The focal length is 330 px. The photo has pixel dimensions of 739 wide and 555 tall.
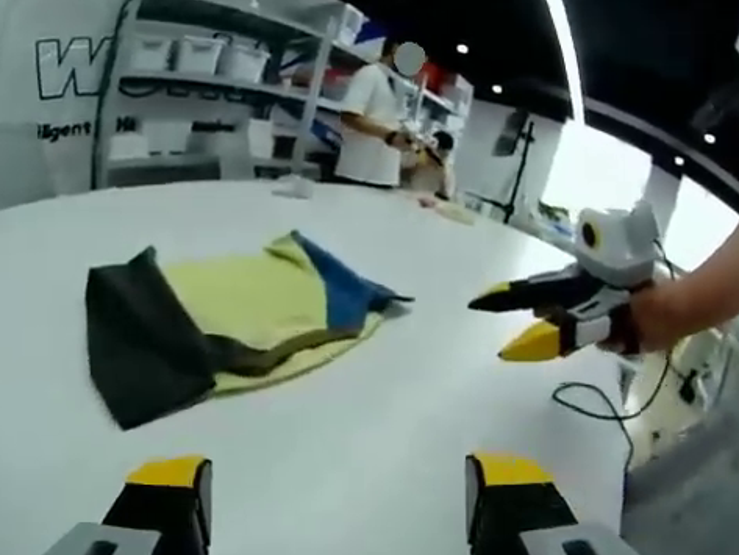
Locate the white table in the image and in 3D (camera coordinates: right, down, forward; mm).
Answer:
(357, 466), at (-7, 131, 204)

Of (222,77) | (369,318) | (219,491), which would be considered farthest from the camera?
(222,77)

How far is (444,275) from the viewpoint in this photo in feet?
2.096

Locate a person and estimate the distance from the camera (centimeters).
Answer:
(372, 122), 133.2 centimeters

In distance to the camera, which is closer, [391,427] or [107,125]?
[391,427]

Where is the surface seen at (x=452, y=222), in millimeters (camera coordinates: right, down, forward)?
(323, -216, 1260)

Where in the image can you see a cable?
(606,404)

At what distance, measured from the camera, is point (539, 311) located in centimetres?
28.1

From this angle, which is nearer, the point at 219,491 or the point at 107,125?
the point at 219,491

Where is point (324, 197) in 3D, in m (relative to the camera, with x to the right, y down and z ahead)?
(-0.146, -0.263, 1.063)

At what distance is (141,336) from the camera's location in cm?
24.0

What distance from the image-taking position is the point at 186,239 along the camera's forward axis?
48.5 cm

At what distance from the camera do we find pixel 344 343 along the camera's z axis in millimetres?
338

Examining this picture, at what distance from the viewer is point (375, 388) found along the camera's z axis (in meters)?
0.289

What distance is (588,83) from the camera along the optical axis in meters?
3.325

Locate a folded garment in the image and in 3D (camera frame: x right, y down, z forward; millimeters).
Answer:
[232,318], at (-140, 40, 317)

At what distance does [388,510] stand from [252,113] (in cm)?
309.6

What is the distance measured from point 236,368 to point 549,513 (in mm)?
247

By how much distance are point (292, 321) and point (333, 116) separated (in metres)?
3.502

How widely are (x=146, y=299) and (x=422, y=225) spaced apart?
0.867 m

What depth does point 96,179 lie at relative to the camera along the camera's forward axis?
170.2cm
